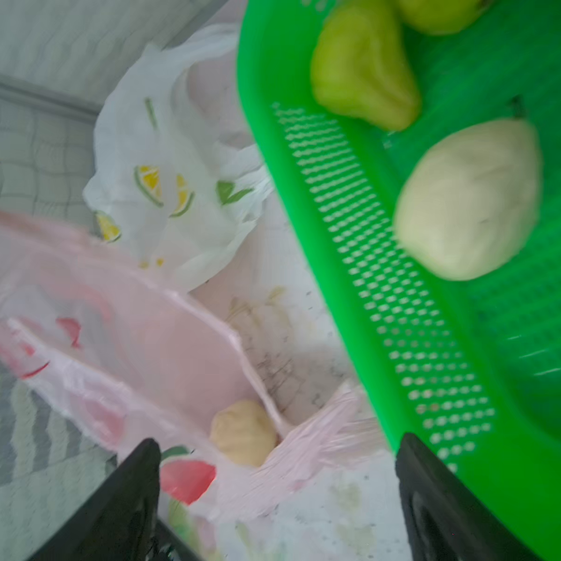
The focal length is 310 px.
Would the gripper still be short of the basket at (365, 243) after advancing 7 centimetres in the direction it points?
Yes.

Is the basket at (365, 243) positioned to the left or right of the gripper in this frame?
Right.

